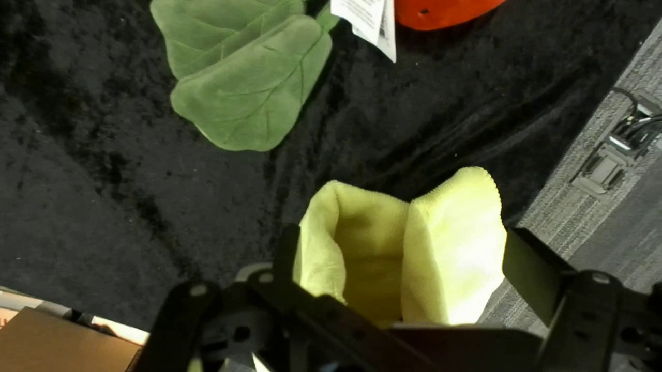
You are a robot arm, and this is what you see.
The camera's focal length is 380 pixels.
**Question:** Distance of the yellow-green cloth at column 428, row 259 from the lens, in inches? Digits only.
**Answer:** 8.2

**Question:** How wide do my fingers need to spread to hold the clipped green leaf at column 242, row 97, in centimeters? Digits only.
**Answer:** 5.1

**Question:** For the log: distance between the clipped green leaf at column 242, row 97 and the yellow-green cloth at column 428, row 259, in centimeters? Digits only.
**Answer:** 13.1

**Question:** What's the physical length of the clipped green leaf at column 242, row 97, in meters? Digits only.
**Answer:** 0.076

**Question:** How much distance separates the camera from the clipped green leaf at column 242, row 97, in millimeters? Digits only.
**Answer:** 188

